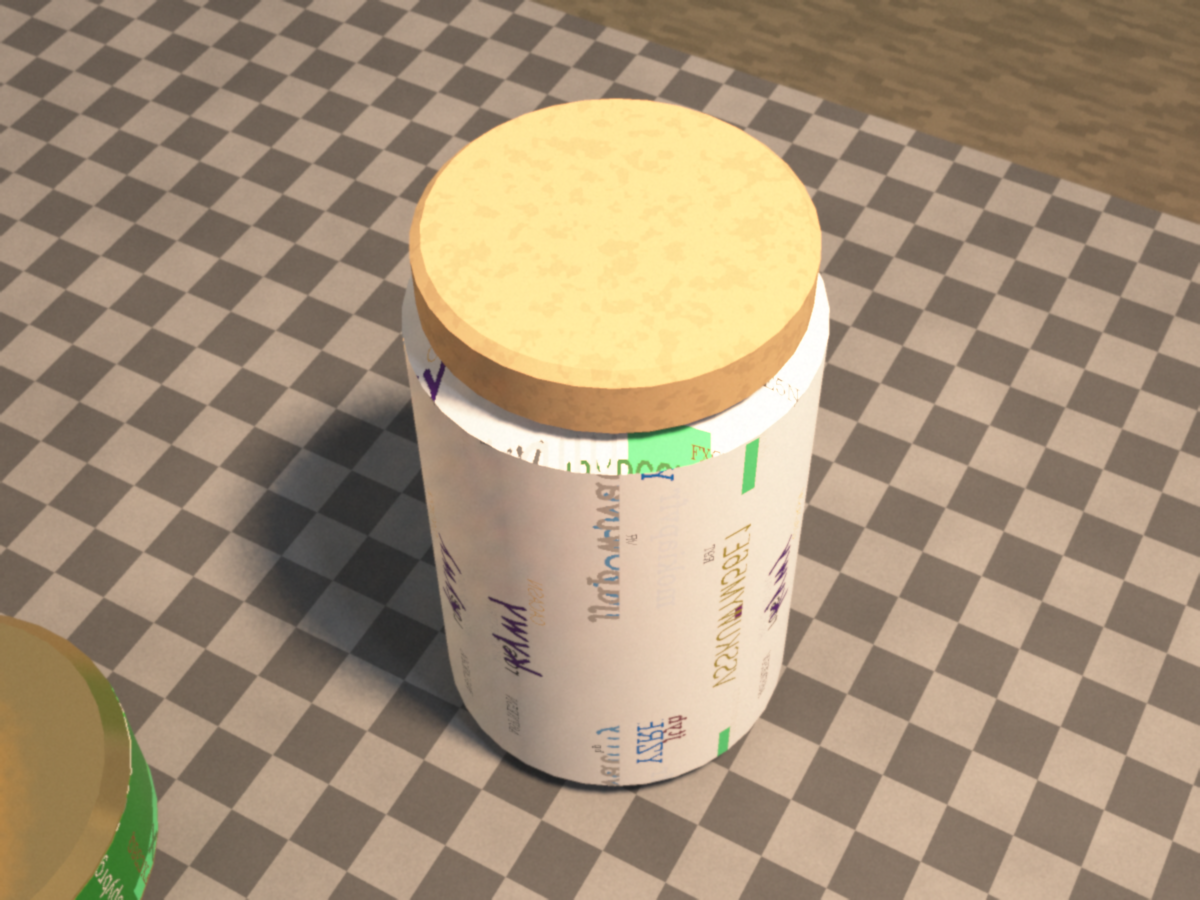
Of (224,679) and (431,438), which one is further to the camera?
(224,679)

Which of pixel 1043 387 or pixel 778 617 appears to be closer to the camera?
pixel 778 617

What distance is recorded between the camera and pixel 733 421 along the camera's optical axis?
0.279 meters

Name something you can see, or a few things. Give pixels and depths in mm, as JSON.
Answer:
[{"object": "jar", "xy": [615, 428], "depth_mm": 272}]

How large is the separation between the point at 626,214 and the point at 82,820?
156 mm

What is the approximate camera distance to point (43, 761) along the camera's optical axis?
331 millimetres

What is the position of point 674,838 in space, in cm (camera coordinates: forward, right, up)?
(35.8, 1.6, -8.2)

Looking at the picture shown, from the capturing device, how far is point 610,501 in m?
0.282

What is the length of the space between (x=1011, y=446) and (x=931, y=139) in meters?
0.117

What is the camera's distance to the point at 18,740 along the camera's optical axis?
334 millimetres

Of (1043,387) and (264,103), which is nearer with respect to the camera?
(1043,387)

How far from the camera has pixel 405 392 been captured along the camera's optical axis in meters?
0.438

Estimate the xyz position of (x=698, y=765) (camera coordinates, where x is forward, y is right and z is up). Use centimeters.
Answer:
(36.1, 2.1, -6.7)

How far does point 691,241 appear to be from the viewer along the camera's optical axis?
0.282 metres

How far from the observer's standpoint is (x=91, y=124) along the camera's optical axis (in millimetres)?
506

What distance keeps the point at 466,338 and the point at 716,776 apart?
13.9 cm

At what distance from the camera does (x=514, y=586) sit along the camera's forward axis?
0.310m

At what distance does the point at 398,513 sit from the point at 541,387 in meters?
0.153
